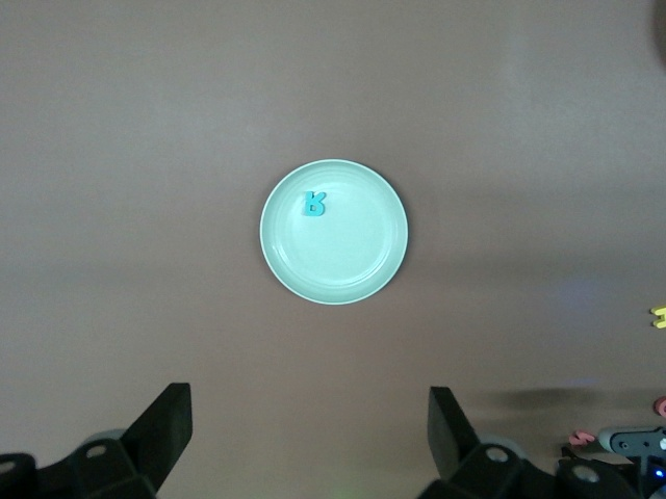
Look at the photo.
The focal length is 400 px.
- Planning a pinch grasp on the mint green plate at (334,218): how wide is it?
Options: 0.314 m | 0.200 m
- 0.200 m
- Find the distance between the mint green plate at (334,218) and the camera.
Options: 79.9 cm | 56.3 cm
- 56.3 cm
